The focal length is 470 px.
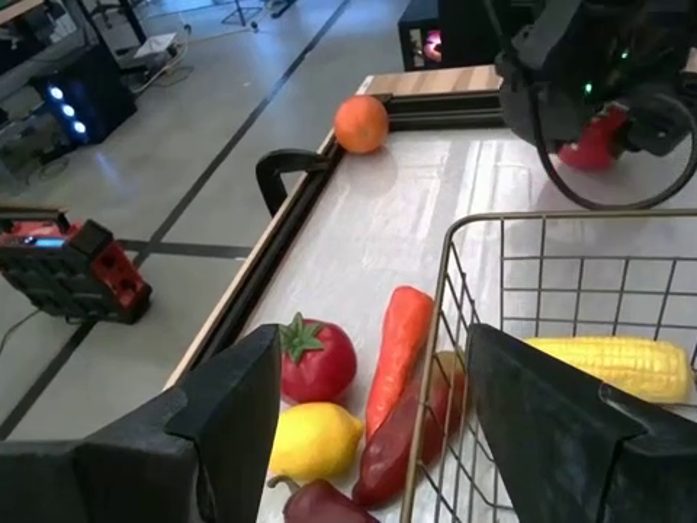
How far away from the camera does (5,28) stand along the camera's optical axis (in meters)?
2.952

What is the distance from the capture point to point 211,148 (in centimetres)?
266.6

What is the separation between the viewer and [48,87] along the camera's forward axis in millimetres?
2872

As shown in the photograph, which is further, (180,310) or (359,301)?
(180,310)

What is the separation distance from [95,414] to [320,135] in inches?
65.99

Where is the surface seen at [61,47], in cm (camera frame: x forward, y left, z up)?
(310.0, 194.8, 145.4)

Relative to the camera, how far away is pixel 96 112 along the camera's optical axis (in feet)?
9.954

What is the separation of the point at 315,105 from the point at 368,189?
2350mm

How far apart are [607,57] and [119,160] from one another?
2.996 m

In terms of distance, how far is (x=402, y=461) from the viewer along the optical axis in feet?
1.005

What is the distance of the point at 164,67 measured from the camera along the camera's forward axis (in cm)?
385.6

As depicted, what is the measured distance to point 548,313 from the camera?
0.395 meters

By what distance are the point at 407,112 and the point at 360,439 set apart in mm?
485

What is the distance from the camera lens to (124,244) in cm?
215.4

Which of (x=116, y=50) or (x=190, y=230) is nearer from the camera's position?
(x=190, y=230)

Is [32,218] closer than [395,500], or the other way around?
[395,500]

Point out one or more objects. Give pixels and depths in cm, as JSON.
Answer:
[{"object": "lemon", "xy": [314, 439], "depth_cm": 30.9}]

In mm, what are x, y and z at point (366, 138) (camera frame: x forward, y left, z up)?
(603, -22, 156)
